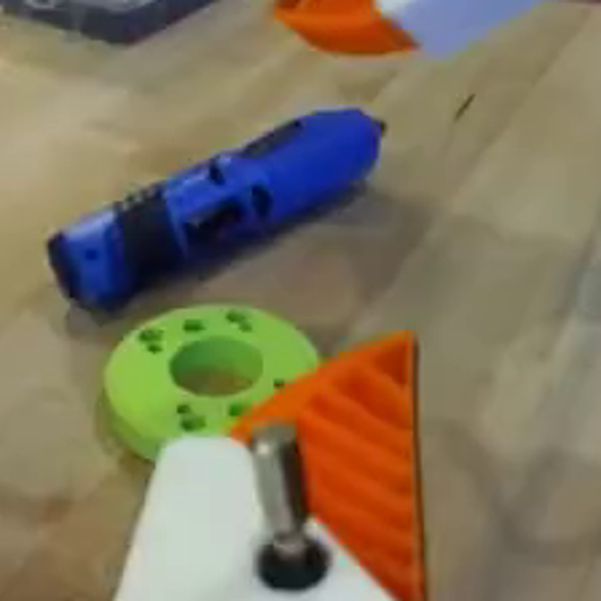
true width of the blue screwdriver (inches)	1.8
